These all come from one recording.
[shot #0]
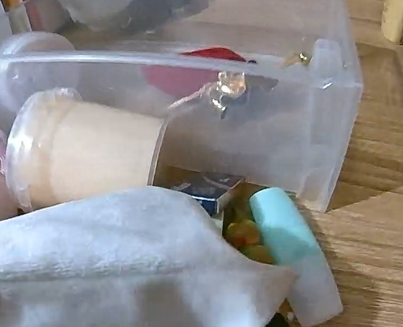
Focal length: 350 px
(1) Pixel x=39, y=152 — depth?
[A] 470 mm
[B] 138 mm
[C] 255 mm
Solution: [B]
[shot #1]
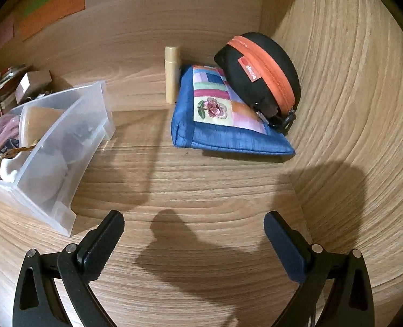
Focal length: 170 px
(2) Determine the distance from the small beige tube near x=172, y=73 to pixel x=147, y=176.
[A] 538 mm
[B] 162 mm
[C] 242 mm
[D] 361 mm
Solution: [B]
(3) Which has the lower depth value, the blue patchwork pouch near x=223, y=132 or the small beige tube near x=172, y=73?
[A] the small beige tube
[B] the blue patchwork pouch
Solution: [B]
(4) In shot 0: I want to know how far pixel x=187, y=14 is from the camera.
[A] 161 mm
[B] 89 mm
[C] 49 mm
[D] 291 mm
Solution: [D]
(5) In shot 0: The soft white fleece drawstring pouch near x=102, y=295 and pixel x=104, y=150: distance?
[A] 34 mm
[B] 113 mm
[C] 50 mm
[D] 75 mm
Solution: [D]
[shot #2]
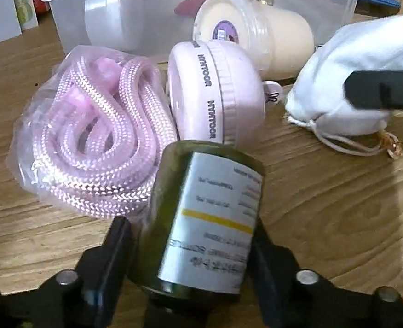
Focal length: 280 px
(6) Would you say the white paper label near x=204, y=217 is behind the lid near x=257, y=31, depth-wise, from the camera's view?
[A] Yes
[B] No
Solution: [B]
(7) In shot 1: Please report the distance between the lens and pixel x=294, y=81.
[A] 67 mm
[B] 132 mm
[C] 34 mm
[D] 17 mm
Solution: [B]
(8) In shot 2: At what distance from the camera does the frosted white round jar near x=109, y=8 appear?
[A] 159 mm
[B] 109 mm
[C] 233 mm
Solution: [A]
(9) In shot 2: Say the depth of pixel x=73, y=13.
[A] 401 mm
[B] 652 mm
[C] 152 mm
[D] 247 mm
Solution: [C]
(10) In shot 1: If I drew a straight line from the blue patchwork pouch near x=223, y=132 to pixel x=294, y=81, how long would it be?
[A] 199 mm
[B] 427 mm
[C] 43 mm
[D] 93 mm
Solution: [D]
